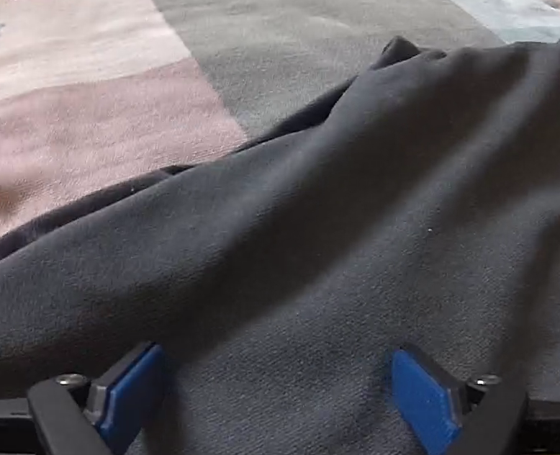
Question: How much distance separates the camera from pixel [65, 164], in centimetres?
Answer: Roughly 21.5 cm.

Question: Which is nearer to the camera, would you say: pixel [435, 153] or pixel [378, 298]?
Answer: Pixel [378, 298].

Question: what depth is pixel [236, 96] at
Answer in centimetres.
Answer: Roughly 26.5 cm.

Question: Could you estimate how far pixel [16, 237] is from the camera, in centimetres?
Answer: Roughly 17.5 cm.

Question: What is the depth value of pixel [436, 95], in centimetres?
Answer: Roughly 24.8 cm.

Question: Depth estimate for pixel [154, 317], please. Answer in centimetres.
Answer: Roughly 16.1 cm.

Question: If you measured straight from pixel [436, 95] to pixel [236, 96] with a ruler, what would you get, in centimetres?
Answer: Roughly 9.9 cm.

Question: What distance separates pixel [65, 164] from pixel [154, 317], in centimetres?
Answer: Roughly 9.3 cm.

